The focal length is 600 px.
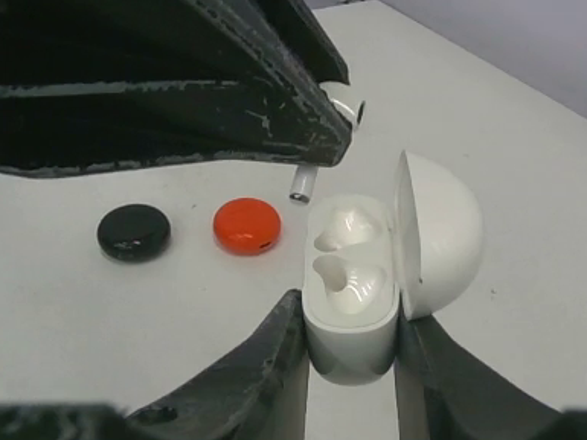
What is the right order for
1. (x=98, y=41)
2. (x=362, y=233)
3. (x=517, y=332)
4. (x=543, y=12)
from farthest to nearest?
(x=543, y=12), (x=517, y=332), (x=362, y=233), (x=98, y=41)

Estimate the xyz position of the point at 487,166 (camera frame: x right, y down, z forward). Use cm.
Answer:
(18.0, -5.0, 53.8)

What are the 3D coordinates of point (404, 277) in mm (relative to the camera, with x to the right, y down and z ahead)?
(23, 12, 120)

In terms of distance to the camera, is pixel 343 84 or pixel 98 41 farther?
pixel 343 84

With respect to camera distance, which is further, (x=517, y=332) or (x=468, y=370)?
(x=517, y=332)

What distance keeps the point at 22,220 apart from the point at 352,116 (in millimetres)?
368

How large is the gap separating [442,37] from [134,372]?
1.949 ft

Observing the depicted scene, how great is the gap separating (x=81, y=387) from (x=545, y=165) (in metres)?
0.435

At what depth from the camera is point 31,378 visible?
1.146 ft

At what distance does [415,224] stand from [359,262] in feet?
0.054

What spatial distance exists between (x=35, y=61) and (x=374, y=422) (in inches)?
11.04

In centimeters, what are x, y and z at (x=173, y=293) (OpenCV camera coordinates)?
(-7.9, 4.9, 40.3)

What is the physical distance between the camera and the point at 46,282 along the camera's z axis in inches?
15.96

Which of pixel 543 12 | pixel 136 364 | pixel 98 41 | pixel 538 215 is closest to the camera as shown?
pixel 98 41

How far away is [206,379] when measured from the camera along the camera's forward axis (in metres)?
0.092

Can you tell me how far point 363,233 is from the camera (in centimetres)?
13.6

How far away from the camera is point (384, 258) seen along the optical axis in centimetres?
12.7

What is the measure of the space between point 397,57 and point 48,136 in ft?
2.063

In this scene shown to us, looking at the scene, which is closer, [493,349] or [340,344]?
[340,344]

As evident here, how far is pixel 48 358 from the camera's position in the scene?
0.360 m

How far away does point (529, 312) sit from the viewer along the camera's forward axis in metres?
0.402

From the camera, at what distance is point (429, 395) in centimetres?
8.2

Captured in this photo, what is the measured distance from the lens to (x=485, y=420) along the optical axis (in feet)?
0.227
